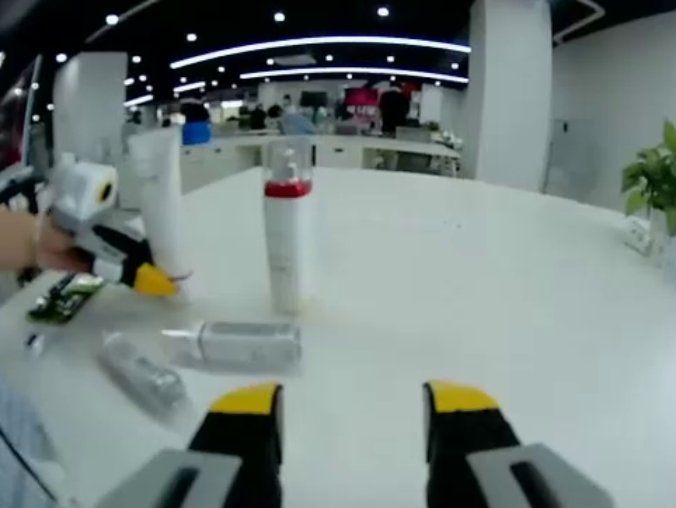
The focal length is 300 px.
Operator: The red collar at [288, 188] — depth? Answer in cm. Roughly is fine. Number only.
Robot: 24
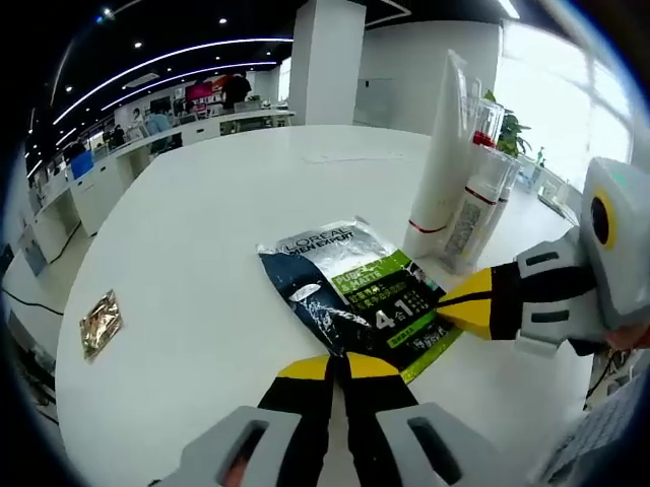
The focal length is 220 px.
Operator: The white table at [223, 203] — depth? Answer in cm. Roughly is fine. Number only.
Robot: 25
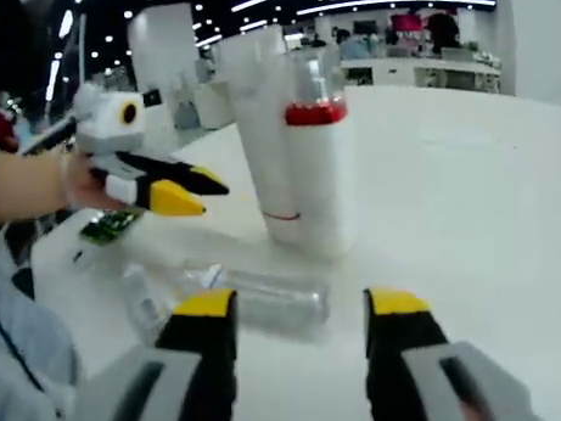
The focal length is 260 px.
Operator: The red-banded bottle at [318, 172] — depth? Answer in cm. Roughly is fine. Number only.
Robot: 17
